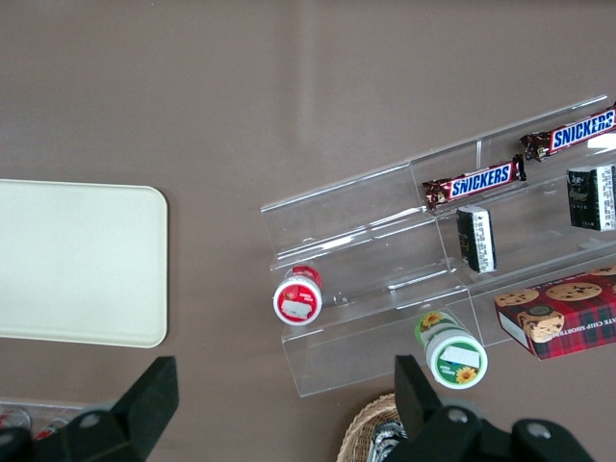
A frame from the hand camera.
What depth would a depth sensor at the camera report for the spot at pixel [401, 15]? [cm]
=> 54.3 cm
At which pixel can you see any tray, and how far away, in cm?
=> [77, 259], 61.8 cm
What is the distance between the camera and the spot at pixel [165, 268]? [cm]
=> 60.5 cm
